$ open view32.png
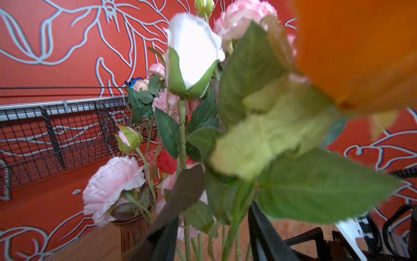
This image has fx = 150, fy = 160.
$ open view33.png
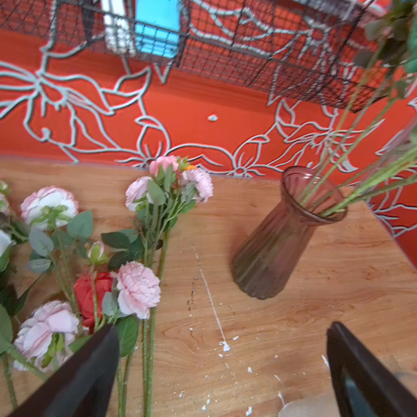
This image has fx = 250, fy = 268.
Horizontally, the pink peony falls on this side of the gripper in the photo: left
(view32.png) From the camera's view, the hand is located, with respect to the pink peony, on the right.
